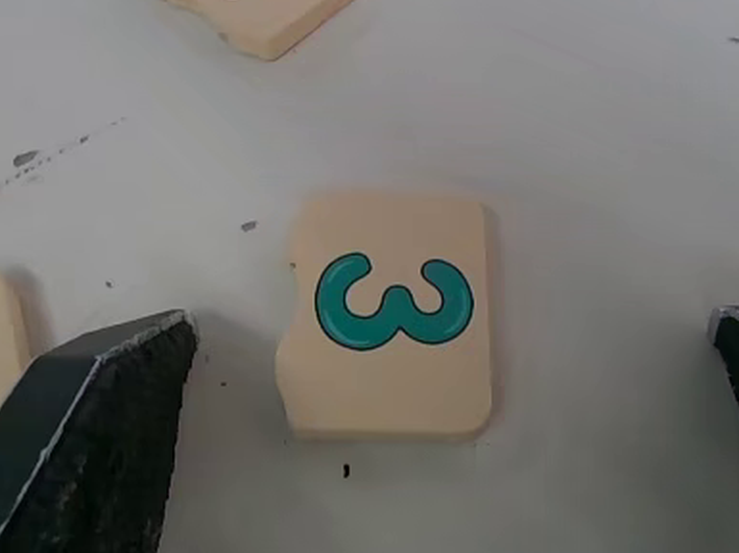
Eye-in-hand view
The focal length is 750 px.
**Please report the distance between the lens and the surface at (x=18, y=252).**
111 mm

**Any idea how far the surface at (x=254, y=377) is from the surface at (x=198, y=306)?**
14 mm

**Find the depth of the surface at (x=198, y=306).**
105 mm

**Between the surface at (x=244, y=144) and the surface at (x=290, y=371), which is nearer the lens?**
the surface at (x=290, y=371)

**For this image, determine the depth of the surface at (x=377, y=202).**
110 mm

